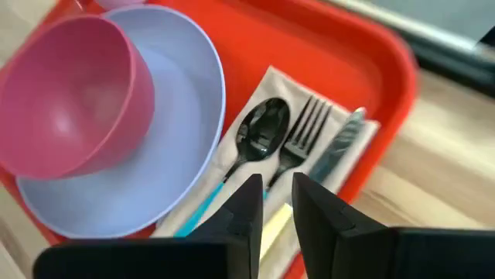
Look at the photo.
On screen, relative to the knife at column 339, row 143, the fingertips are lower.
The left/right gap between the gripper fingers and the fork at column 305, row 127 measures 3.7 centimetres to the right.
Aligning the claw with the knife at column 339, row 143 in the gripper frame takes 6.4 centimetres to the right and 2.2 centimetres down.
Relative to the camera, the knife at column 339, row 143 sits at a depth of 21.4 centimetres.
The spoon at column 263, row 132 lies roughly 11.7 centimetres from the fingertips.
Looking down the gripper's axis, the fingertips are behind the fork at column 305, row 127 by 12.2 centimetres.
